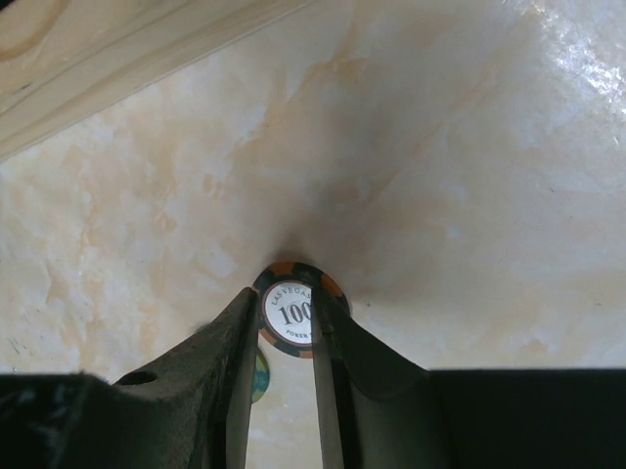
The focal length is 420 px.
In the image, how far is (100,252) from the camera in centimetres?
18.7

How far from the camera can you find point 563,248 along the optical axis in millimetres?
123

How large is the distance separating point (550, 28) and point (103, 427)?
0.125 m

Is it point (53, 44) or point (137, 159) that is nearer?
point (53, 44)

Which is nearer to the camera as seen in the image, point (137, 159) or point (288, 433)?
point (137, 159)

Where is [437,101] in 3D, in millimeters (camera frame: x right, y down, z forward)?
(35, -38, 120)

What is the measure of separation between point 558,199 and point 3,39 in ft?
0.485

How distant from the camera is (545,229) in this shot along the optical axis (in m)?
0.123

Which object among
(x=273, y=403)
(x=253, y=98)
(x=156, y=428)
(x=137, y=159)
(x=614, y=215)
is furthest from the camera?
(x=273, y=403)

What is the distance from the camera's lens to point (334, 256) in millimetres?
148

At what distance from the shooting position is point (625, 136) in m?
0.109

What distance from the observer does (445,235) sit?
133 millimetres

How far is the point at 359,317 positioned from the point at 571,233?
7.2 cm

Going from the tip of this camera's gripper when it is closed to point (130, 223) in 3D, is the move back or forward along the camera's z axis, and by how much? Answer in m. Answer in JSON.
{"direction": "forward", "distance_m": 0.026}

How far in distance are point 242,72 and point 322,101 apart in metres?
0.029

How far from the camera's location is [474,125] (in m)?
0.120

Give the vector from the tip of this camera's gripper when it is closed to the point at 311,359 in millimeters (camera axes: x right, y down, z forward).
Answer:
(9, 28, 18)

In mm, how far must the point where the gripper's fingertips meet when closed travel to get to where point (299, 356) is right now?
30

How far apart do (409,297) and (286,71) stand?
8.4 centimetres

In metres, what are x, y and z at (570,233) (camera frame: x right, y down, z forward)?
(0.073, 0.000, 0.121)

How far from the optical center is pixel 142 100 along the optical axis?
152 millimetres

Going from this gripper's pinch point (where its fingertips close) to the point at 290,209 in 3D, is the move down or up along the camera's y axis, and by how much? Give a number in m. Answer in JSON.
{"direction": "up", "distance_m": 0.030}

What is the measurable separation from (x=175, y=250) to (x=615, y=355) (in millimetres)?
156

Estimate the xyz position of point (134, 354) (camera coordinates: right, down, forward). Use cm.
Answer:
(-8.8, 5.9, 20.3)

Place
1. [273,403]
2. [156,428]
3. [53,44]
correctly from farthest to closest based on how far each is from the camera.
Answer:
[273,403] > [53,44] > [156,428]

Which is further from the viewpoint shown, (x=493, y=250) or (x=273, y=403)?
(x=273, y=403)

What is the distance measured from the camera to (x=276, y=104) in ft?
0.446
